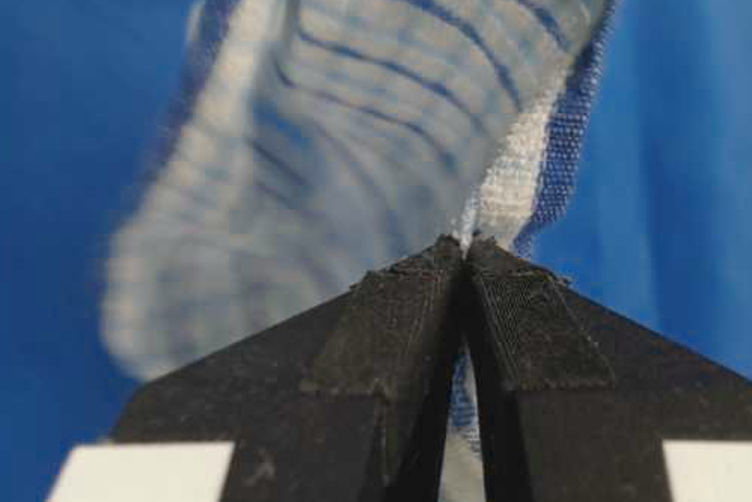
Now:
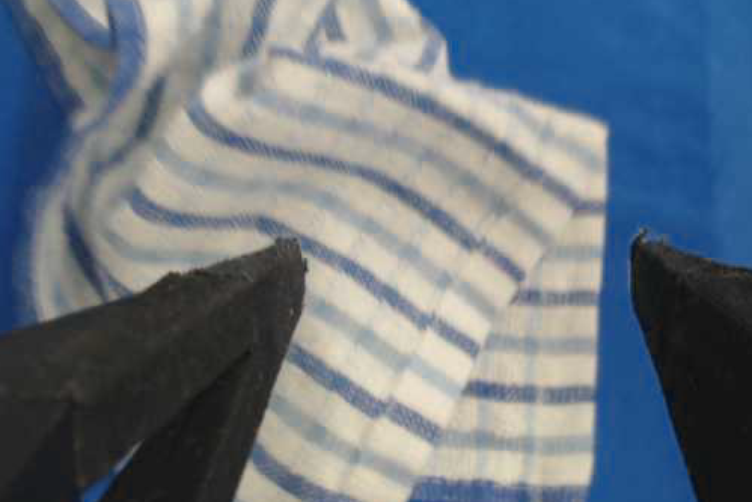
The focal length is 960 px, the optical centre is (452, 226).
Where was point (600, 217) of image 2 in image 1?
hidden
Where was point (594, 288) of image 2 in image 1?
hidden
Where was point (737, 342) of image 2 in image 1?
on the gripper
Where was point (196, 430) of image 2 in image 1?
on the gripper
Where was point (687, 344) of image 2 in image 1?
on the gripper
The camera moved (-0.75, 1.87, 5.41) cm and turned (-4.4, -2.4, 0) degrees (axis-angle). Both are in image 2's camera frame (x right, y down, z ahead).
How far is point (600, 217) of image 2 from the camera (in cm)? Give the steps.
In image 1: hidden, so can't triangulate
Depth: about 27.2 cm
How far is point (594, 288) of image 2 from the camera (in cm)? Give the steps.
In image 1: hidden, so can't triangulate
Depth: about 26.5 cm
